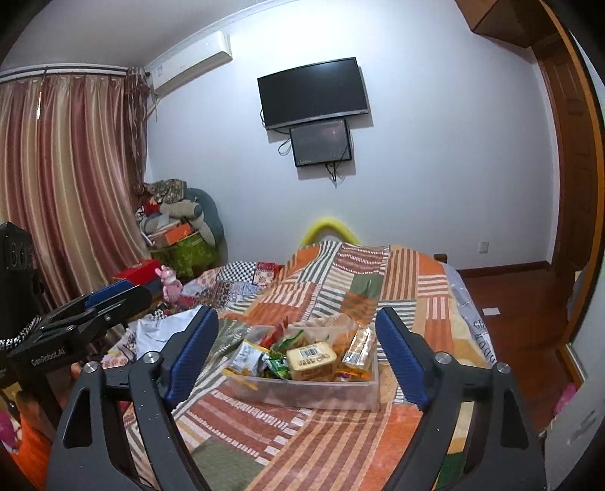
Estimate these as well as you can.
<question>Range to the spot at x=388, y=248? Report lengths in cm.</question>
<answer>93.3 centimetres.</answer>
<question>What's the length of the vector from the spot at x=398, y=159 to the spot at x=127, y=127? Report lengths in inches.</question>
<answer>93.0 inches.</answer>
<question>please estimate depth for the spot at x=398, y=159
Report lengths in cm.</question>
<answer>140.5 centimetres.</answer>
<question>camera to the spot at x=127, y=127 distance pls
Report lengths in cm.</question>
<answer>155.8 centimetres.</answer>
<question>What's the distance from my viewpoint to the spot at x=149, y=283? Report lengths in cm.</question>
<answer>111.6 centimetres.</answer>
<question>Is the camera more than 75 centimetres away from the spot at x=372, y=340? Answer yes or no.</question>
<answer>No.</answer>
